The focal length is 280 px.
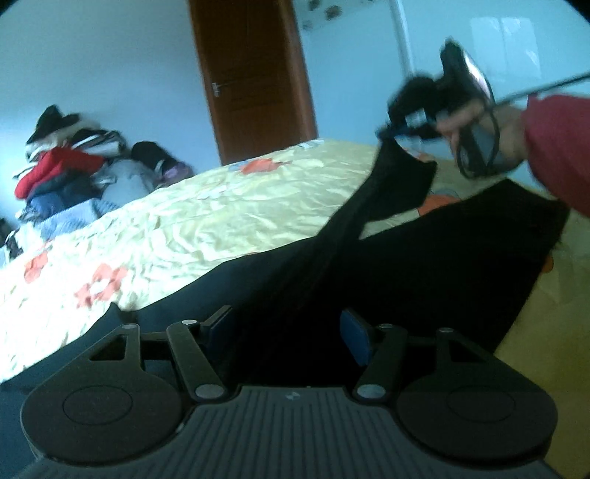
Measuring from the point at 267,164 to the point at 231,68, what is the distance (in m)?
2.037

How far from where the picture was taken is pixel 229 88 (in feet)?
6.878

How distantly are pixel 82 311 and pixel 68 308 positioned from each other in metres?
0.039

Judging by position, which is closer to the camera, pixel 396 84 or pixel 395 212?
pixel 395 212

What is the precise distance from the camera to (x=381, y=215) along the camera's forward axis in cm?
30.2

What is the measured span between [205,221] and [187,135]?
2128 mm

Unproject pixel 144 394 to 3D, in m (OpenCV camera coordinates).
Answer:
(-0.036, 0.036, 0.053)

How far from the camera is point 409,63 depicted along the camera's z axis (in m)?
0.723

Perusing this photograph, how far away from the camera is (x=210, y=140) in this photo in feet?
7.407

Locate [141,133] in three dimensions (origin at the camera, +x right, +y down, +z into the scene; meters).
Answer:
(-1.284, -0.962, 1.930)

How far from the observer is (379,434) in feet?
0.146

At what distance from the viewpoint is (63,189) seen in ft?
4.070

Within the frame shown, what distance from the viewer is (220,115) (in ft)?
7.121

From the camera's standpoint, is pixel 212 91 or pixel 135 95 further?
pixel 212 91

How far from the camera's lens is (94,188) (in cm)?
146.6

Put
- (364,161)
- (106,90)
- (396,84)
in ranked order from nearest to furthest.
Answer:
(364,161) < (396,84) < (106,90)

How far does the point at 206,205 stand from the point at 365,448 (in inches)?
18.12

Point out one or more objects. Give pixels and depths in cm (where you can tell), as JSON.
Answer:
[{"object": "yellow flowered bedspread", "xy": [192, 220], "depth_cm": 41.1}, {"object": "cable", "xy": [545, 88]}, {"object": "red sleeve", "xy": [553, 147]}, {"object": "brown door", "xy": [254, 74], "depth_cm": 212.5}]
